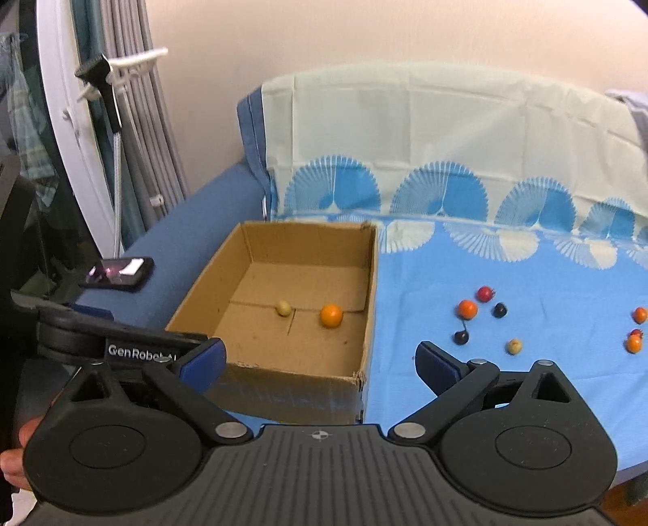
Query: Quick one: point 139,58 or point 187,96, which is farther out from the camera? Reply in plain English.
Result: Point 187,96 is the farther one.
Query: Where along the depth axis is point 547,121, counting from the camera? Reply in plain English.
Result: 56.9 centimetres, roughly.
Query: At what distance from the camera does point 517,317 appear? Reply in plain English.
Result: Approximately 50.0 centimetres.
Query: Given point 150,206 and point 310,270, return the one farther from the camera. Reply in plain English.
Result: I'd go with point 150,206.
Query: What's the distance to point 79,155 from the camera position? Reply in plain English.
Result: Roughly 83.8 centimetres from the viewpoint.
